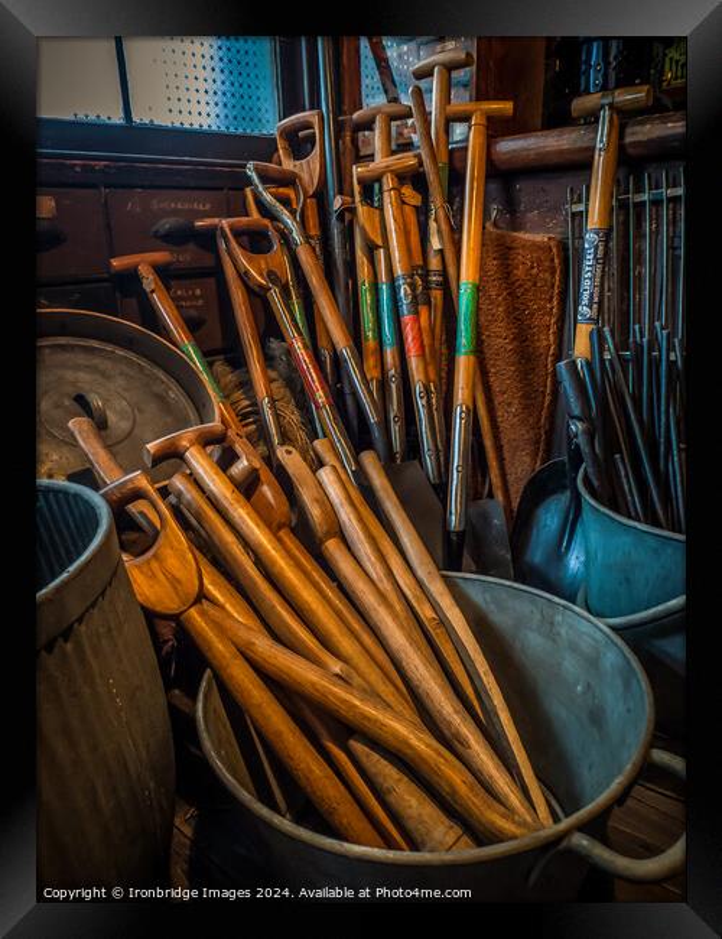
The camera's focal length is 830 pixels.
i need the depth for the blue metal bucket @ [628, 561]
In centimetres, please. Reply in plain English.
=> In this image, the depth of the blue metal bucket @ [628, 561] is roughly 109.9 centimetres.
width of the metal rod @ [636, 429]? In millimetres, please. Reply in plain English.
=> The estimated width of the metal rod @ [636, 429] is 14 millimetres.
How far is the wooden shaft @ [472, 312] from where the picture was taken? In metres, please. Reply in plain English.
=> The distance from the camera to the wooden shaft @ [472, 312] is 1.424 metres.
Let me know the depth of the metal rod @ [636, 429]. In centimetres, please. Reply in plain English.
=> The metal rod @ [636, 429] lies at roughly 117.7 centimetres from the camera.
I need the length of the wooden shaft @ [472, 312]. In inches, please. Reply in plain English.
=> The estimate for the length of the wooden shaft @ [472, 312] is 27.8 inches.
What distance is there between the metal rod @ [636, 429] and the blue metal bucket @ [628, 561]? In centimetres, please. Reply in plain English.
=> Going straight from the metal rod @ [636, 429] to the blue metal bucket @ [628, 561] covers 19.6 centimetres.
